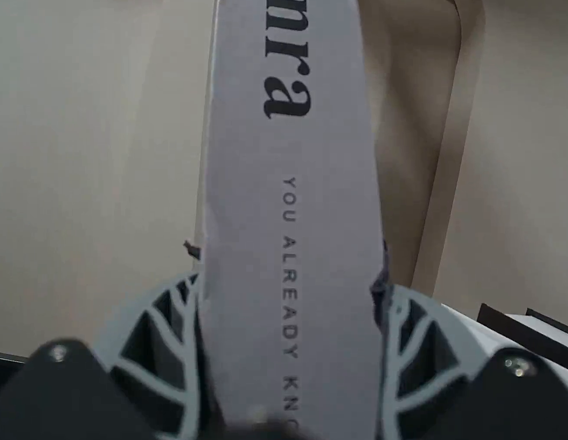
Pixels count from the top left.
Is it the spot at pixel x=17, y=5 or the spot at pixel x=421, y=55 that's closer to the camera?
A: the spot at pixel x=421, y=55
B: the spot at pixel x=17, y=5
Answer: B
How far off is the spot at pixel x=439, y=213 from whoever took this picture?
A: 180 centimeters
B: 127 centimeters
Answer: A
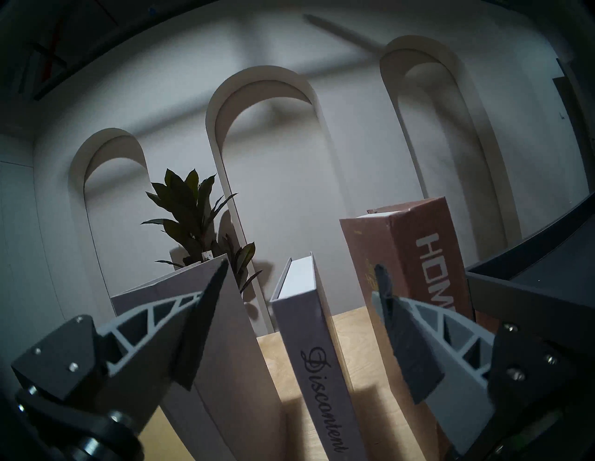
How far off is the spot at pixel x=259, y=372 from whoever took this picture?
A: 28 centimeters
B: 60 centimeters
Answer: A
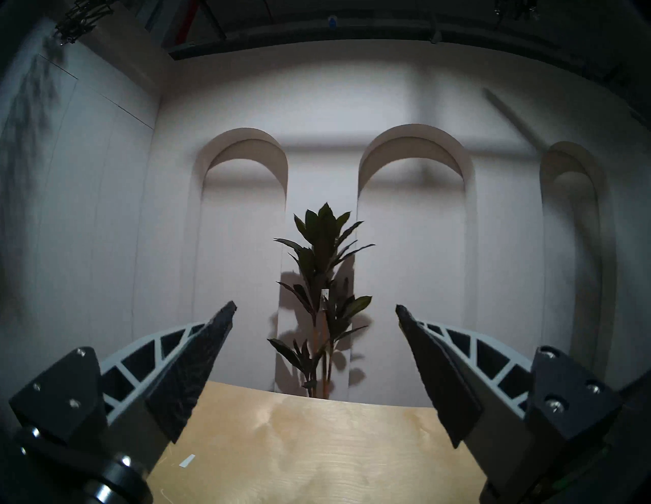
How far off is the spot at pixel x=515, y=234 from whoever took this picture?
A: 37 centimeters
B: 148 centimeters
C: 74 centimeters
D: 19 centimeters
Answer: B
